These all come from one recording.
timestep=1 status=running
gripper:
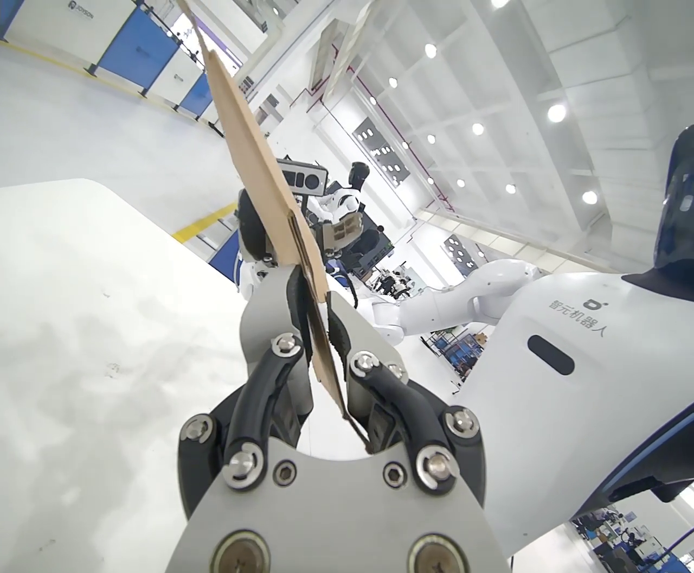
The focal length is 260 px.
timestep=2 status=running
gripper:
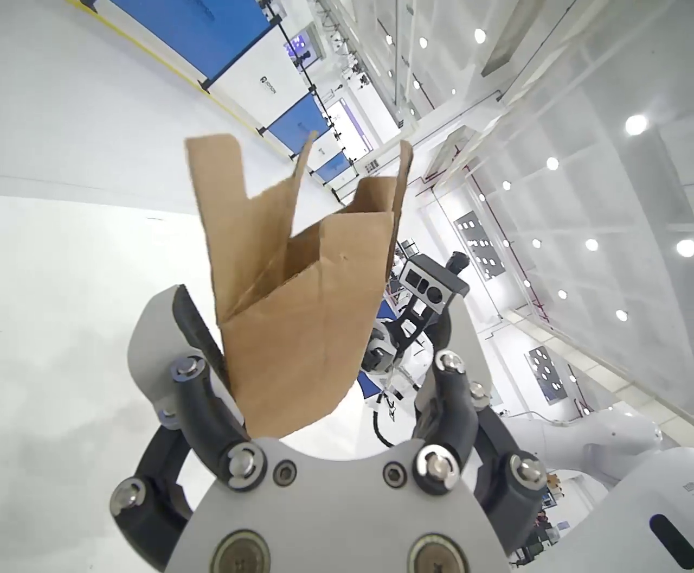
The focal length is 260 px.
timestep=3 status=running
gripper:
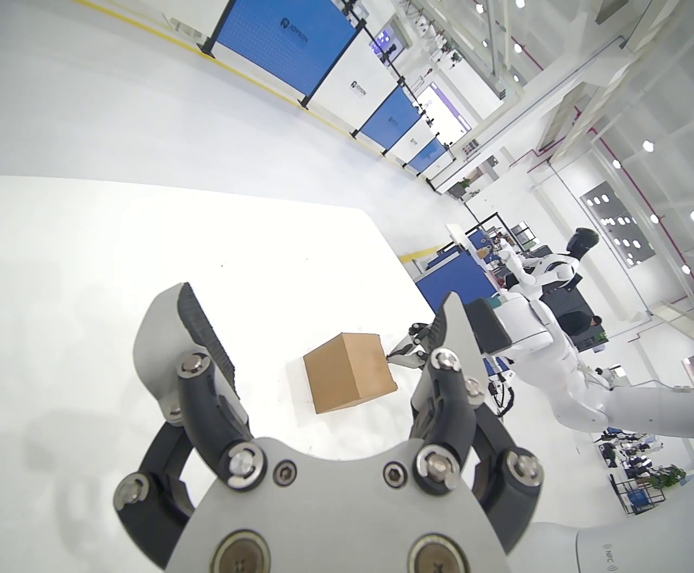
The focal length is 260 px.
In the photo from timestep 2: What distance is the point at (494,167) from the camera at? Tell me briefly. Depth: 588 centimetres.
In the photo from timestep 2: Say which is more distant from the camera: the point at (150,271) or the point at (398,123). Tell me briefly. Looks like the point at (398,123).
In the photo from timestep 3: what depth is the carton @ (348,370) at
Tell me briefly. About 31 centimetres.
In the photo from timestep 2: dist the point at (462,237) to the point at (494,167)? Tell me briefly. Estimated: 184 centimetres.
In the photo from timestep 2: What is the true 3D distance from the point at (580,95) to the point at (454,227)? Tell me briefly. Roughly 385 centimetres.
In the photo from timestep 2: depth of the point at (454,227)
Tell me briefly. Roughly 703 centimetres from the viewpoint.
